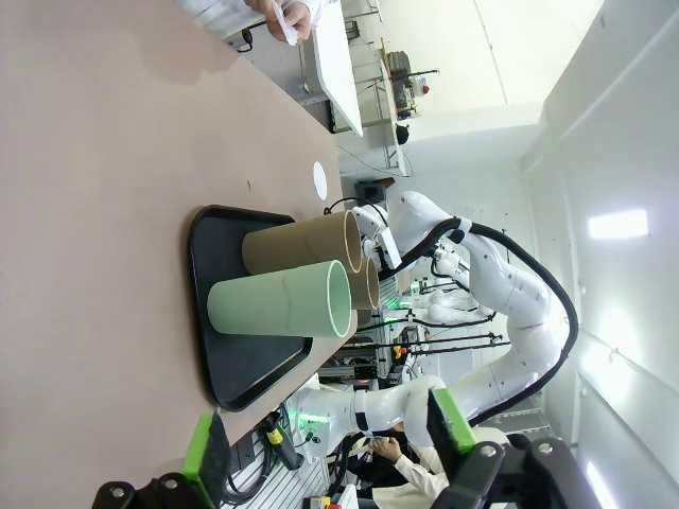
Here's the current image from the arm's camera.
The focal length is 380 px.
> I'd like the distance from the camera to point (603, 336).
2.78 meters
> How much distance separates the camera from point (630, 314)?
2.34 meters
> I need to know which is nearer the camera, the bright ceiling panel at (617, 223) or point (386, 108).
the bright ceiling panel at (617, 223)
> Measure how much further back point (383, 132) is relative to point (171, 15).
3.97 meters
> Please verify whether the lens is less than 2 meters from point (421, 157). Answer yes or no.
no
> If you measured straight from point (171, 15) to the bright ceiling panel at (617, 223) with a ruler, what would you get?
3.28 meters
> What's the straight distance from point (219, 241) over to point (421, 157)?
4.55 meters
